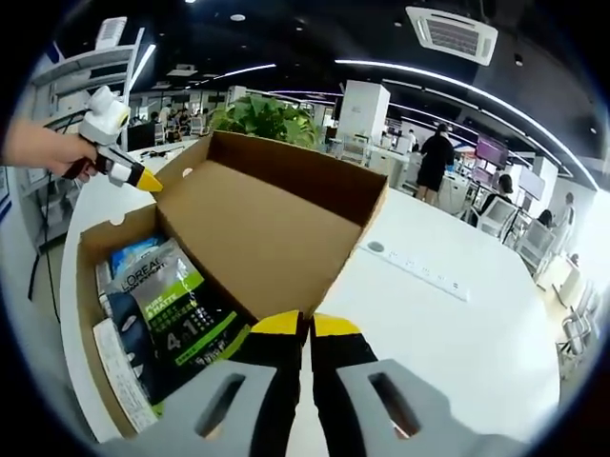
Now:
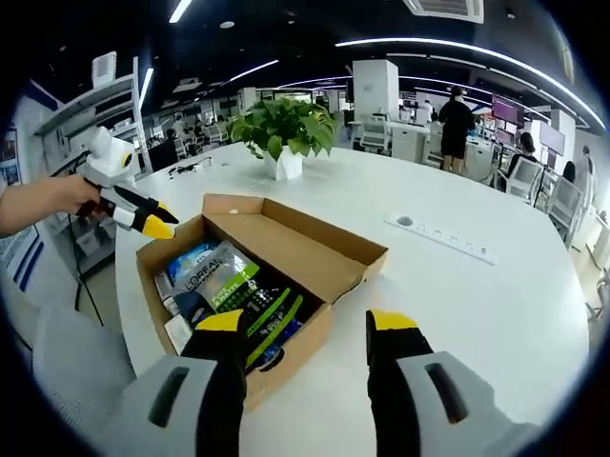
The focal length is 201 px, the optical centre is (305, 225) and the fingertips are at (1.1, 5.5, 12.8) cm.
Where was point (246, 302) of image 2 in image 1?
[183, 320]
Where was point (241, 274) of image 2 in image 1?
[182, 284]
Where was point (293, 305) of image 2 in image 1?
[238, 335]
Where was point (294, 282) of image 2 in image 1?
[240, 305]
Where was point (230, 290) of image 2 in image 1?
[166, 302]
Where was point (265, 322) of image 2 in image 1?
[202, 349]
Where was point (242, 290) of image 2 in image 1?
[180, 305]
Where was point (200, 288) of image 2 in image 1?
[136, 290]
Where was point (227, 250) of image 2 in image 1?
[172, 251]
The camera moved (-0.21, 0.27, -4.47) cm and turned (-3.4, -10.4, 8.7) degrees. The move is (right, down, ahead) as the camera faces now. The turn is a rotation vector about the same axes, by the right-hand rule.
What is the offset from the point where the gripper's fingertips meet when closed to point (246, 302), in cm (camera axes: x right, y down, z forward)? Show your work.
In image 1: (183, 320)
Lens distortion: too large to triangulate
Estimated depth ≈ 20.2 cm
Right of the camera ≈ -6.4 cm
Down from the camera ≈ 8.5 cm
Offset = (right, down, depth) − fingertips = (-6.4, 8.5, 20.2) − (1.1, 5.5, 12.8) = (-7.5, 3.0, 7.4) cm
If I closed now, would that point be between the fingertips? no
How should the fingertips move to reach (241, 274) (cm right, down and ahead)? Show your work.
In image 1: (182, 284)
Lens distortion: too large to triangulate
Estimated depth ≈ 23.2 cm
Right of the camera ≈ -7.8 cm
Down from the camera ≈ 6.1 cm
Offset = (right, down, depth) − fingertips = (-7.8, 6.1, 23.2) − (1.1, 5.5, 12.8) = (-8.9, 0.6, 10.4) cm
If I closed now, would that point be between the fingertips? no
